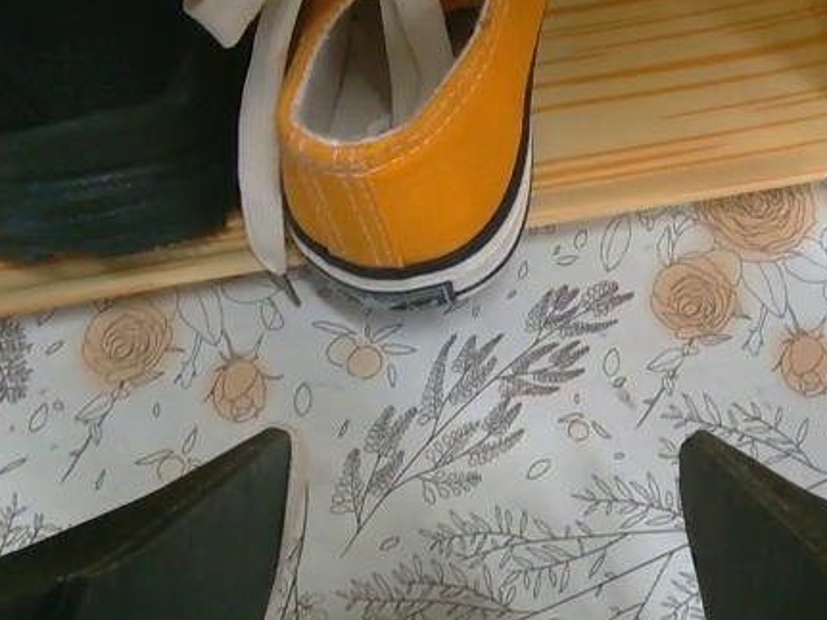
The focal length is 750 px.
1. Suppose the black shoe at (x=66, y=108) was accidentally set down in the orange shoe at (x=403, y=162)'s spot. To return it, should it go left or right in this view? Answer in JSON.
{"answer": "left"}
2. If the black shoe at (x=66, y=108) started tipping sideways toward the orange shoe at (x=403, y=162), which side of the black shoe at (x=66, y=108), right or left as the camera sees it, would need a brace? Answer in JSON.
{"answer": "right"}
